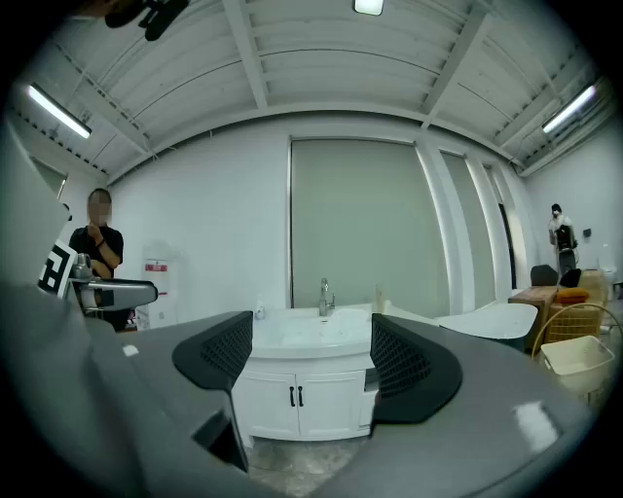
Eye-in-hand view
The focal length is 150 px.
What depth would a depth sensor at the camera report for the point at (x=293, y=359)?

0.48 metres

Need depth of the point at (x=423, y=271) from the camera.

1.13 metres

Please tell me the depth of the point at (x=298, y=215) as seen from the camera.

1.27 metres

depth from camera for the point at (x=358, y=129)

1.33 metres

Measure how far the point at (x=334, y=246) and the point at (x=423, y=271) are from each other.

0.87 metres

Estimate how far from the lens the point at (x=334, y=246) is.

1.21 metres

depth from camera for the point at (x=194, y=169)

1.27 metres

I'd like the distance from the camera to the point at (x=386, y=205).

1.26 metres

